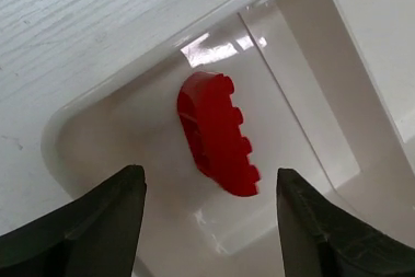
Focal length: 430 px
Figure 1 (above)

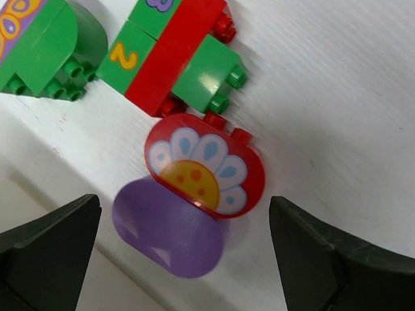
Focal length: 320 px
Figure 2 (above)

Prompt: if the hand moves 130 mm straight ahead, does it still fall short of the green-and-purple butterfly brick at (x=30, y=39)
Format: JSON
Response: {"estimate": false}

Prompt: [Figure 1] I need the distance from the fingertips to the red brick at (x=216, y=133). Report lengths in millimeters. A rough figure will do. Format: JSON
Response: {"estimate_mm": 52}

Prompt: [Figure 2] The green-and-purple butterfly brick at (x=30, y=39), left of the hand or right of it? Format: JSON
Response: {"estimate": "left"}

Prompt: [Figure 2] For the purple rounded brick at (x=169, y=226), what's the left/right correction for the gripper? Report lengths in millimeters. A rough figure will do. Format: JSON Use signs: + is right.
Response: {"right_mm": -7}

